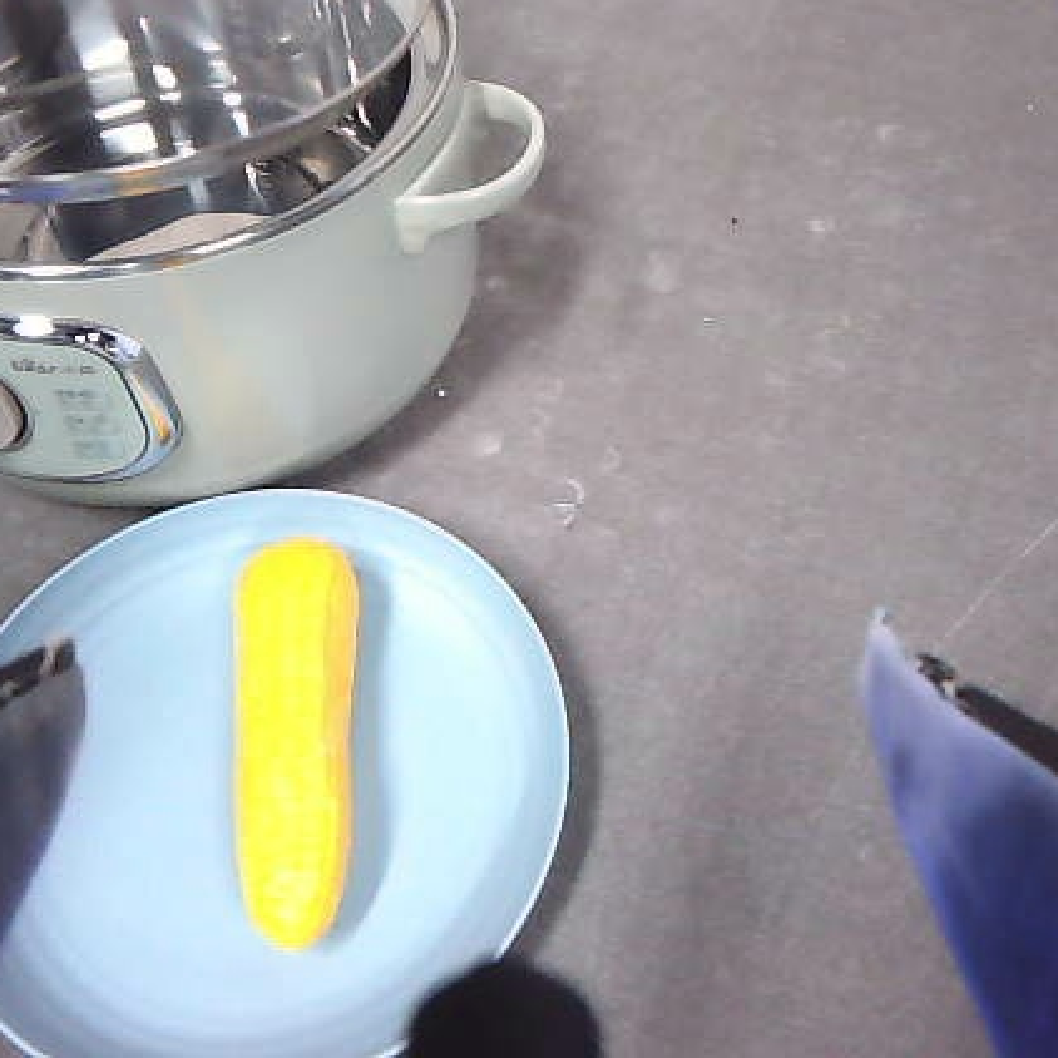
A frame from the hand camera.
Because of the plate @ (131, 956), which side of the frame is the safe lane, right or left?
right
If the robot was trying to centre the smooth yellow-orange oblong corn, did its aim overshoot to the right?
yes
